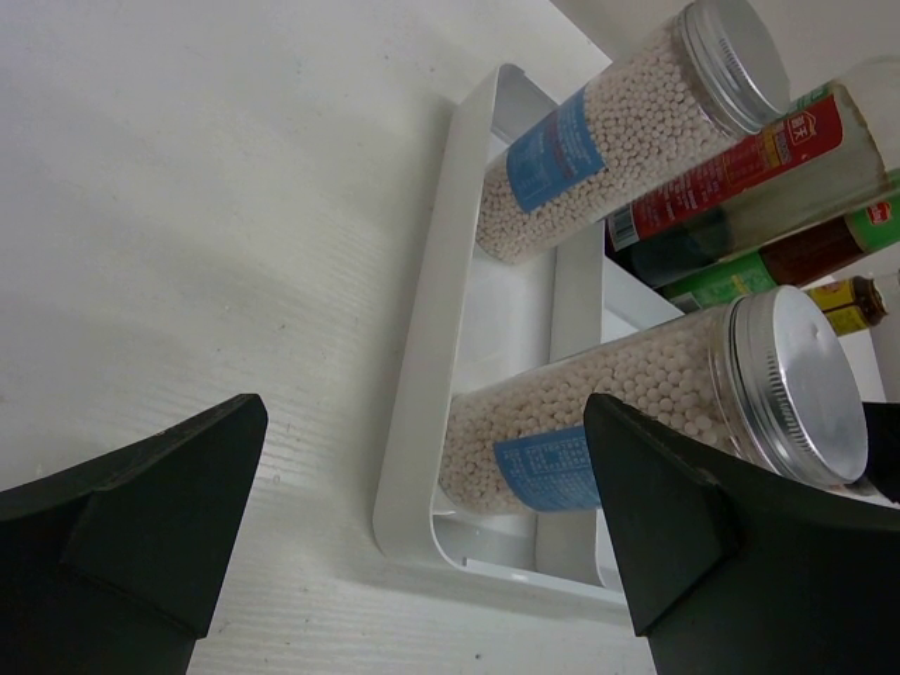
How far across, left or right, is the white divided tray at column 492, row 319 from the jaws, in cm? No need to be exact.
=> right 3
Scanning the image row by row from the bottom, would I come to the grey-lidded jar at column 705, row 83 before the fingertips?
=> no
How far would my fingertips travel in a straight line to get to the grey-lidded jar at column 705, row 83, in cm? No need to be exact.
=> 16
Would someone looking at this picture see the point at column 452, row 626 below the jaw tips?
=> yes
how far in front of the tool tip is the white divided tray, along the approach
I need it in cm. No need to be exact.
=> 12
